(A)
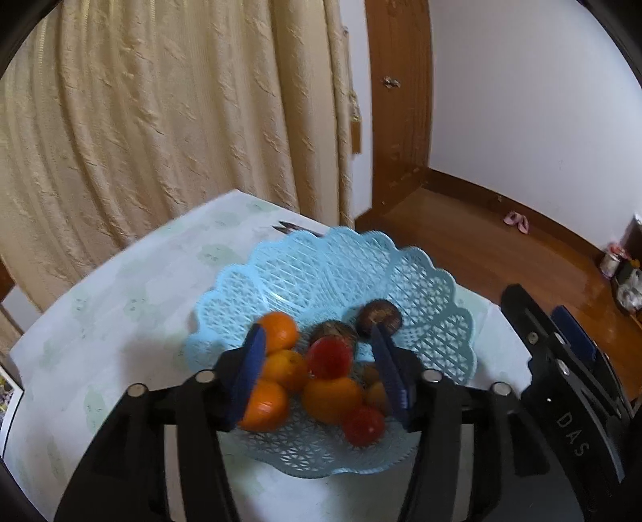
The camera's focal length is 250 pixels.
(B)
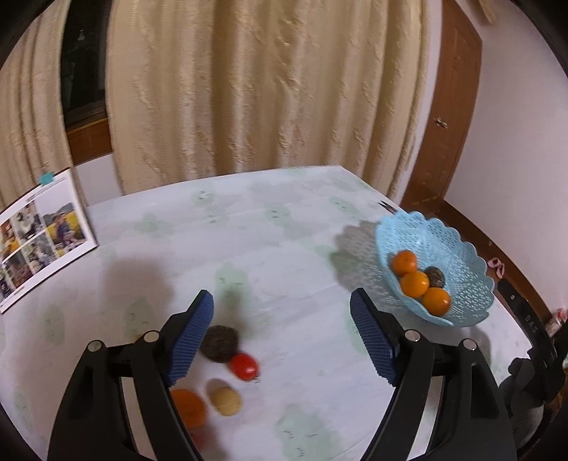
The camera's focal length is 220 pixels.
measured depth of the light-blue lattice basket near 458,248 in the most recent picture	287 mm
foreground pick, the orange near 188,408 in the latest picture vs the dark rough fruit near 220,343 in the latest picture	the orange
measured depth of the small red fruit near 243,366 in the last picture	163 mm
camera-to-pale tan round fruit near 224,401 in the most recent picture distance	138 mm
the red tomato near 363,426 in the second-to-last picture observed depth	120 mm
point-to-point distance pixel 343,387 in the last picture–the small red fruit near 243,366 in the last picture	99 mm
